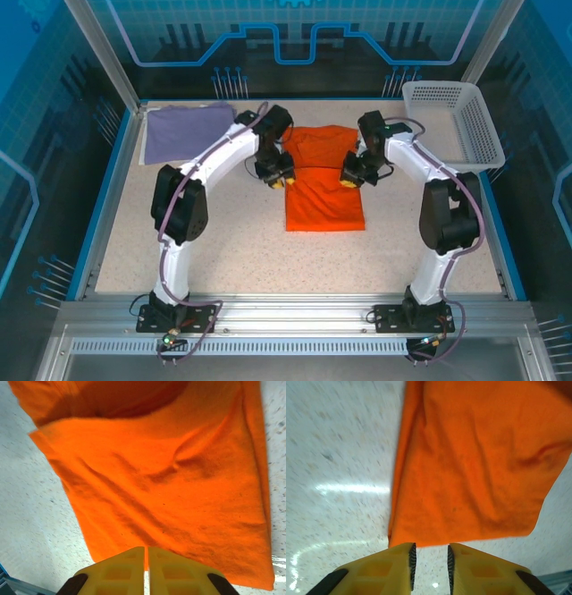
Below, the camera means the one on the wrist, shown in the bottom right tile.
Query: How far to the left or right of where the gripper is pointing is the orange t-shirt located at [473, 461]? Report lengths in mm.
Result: 44 to the right
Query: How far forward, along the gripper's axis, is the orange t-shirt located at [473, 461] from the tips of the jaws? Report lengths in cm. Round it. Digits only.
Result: 11
